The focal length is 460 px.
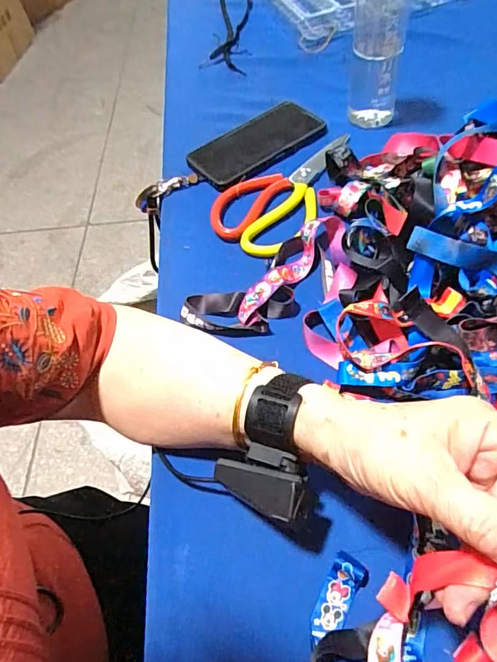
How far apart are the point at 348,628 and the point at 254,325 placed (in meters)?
0.246

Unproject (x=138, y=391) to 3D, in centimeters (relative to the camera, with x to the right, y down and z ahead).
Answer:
(-8.1, 4.6, 34.0)

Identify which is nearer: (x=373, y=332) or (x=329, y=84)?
(x=373, y=332)

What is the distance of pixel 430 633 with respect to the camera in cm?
27.5

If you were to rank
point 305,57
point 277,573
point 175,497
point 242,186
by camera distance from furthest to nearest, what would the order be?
1. point 305,57
2. point 242,186
3. point 175,497
4. point 277,573

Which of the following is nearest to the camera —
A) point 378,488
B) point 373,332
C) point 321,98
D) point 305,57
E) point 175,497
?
point 378,488

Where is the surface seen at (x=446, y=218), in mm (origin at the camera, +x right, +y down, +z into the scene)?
(176, -98, 411)

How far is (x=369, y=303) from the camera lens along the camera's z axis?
0.377 m

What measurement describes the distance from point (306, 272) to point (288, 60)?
41.1 centimetres

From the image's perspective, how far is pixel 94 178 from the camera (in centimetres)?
184.2

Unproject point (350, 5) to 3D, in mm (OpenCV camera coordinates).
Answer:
(151, -473, 704)

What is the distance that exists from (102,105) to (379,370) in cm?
221.3

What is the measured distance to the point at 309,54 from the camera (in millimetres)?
706

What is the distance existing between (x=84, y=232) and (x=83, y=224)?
29mm

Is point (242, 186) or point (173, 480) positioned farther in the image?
point (242, 186)

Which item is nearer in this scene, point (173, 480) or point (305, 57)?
point (173, 480)

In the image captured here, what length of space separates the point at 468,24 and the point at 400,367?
25.19 inches

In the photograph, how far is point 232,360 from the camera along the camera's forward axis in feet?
1.090

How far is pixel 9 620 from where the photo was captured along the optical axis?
0.799 feet

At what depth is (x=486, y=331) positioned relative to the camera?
0.355 m

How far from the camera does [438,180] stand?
416mm

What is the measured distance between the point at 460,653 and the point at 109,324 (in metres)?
0.322

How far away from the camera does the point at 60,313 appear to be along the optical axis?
1.144 ft
